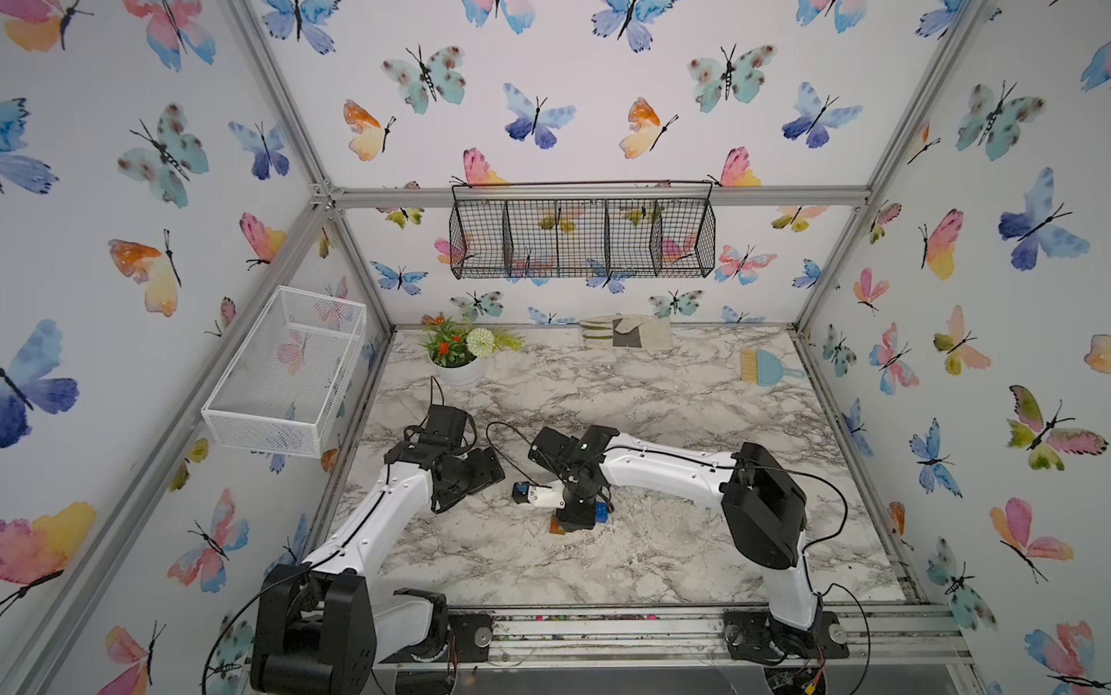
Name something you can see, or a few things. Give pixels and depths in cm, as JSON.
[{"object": "aluminium base rail", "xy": [616, 639], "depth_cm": 76.4}, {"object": "beige folded cloth stack", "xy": [651, 332], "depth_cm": 122.6}]
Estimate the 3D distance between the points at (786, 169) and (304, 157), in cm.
98.9
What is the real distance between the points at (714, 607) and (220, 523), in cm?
84.8
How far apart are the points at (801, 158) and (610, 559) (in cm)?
90.0
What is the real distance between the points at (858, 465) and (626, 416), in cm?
54.8
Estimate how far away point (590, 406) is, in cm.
106.7
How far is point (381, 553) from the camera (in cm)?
48.4
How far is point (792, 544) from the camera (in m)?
0.50
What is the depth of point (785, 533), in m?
0.50
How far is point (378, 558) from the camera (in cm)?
47.9
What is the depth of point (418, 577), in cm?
82.7
